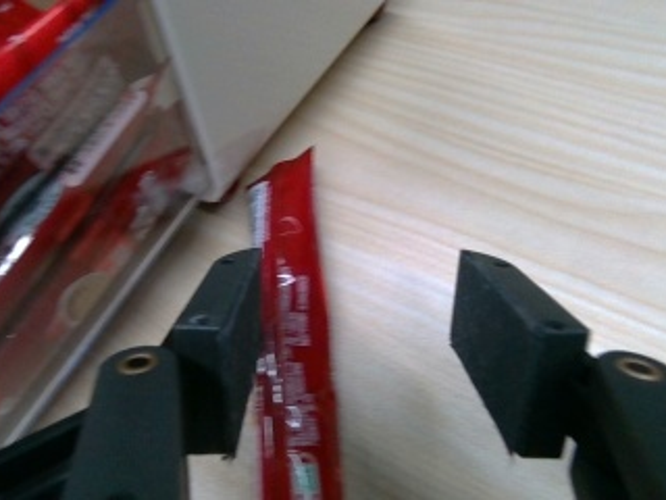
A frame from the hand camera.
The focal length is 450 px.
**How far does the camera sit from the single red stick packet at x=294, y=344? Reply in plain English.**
From the lens, the single red stick packet at x=294, y=344 is about 4.1 in away.

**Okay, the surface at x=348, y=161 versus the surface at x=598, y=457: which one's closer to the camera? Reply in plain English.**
When the surface at x=348, y=161 and the surface at x=598, y=457 are compared by distance to the camera, the closer is the surface at x=598, y=457.

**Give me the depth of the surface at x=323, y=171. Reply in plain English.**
The depth of the surface at x=323, y=171 is 6.4 in.

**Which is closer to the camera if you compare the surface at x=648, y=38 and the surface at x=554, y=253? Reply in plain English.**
Looking at the surface at x=648, y=38 and the surface at x=554, y=253, the camera sits closer to the surface at x=554, y=253.

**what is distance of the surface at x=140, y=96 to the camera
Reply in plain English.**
Looking through the camera, the surface at x=140, y=96 is about 3.7 in away.

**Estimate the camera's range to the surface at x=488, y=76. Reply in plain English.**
The depth of the surface at x=488, y=76 is 7.6 in.

